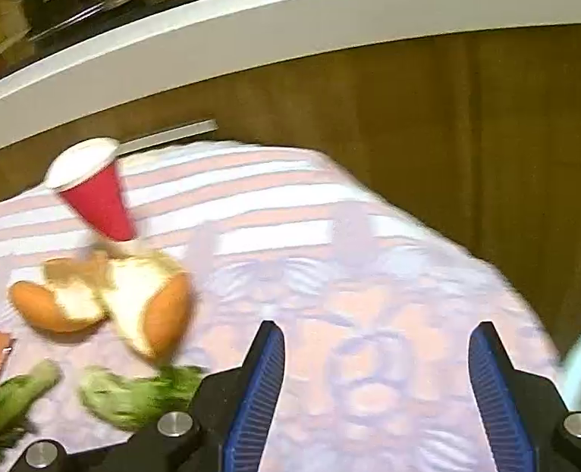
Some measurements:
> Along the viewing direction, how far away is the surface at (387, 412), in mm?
It's roughly 195 mm from the lens.
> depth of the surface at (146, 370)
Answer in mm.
Close to 245 mm.
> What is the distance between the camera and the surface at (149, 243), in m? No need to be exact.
It's roughly 0.32 m from the lens.
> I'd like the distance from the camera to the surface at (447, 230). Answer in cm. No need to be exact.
It's about 49 cm away.
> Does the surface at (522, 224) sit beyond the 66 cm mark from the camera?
No
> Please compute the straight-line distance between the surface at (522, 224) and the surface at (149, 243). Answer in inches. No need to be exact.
I get 15 in.
